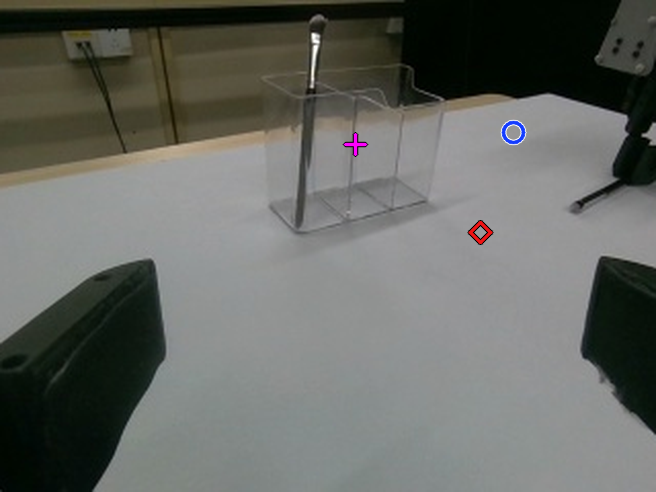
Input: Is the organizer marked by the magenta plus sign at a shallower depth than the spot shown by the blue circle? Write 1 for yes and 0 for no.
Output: 1
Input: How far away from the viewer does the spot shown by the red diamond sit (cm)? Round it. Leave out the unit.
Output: 34
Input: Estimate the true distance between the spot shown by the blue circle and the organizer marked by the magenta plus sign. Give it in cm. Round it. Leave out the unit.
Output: 32
